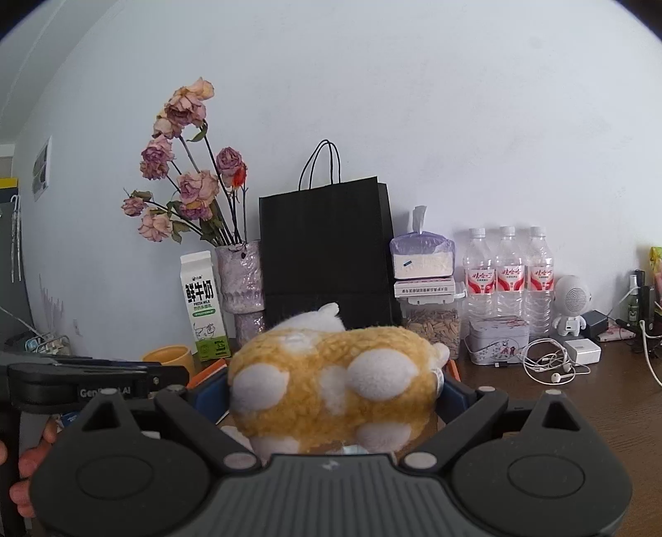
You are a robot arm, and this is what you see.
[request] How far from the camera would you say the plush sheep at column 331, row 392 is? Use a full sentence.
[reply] Measured from the camera, the plush sheep at column 331, row 392 is 0.103 meters away.
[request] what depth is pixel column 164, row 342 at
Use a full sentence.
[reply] The distance between the lens and pixel column 164, row 342 is 0.942 meters.
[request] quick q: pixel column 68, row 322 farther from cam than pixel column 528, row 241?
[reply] Yes
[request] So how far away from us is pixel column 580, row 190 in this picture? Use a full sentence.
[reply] The distance between the camera and pixel column 580, row 190 comes out to 0.451 meters.
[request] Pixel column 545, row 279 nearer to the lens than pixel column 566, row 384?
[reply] No
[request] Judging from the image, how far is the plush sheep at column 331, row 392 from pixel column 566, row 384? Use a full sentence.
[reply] Taking depth into account, the plush sheep at column 331, row 392 and pixel column 566, row 384 are 0.440 meters apart.
